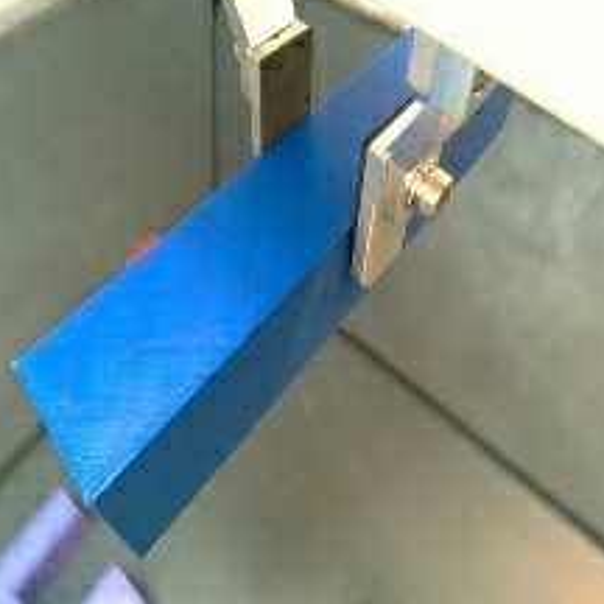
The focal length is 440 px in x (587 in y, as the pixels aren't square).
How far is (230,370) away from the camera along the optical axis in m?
0.123

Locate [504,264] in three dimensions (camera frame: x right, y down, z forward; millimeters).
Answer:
(165, -23, 356)

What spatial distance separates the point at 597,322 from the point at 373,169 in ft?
0.957

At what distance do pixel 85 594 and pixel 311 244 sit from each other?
29.7 centimetres

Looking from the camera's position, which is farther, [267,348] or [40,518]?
[40,518]

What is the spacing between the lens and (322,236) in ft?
0.460

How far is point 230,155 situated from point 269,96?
34.1 cm

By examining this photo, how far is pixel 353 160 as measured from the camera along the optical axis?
0.519ft

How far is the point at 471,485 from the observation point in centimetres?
35.9

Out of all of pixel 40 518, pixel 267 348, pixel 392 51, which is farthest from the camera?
pixel 40 518

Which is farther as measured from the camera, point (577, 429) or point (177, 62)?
point (177, 62)

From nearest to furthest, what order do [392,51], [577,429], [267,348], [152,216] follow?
1. [267,348]
2. [392,51]
3. [577,429]
4. [152,216]

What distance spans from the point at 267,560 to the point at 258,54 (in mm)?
281

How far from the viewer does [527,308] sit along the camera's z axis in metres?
0.352

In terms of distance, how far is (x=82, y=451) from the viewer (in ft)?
0.346

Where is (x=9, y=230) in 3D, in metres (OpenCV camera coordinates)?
(-0.241, -0.044, 0.354)

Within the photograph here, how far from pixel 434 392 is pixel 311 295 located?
0.275 metres

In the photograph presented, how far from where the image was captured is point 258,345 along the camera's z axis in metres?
0.129

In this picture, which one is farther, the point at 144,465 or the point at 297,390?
the point at 297,390

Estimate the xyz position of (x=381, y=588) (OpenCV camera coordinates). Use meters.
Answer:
(0.059, 0.159, 0.323)

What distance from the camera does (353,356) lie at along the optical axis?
412 mm

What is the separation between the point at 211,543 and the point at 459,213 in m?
0.283

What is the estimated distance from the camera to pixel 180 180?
45.7 centimetres
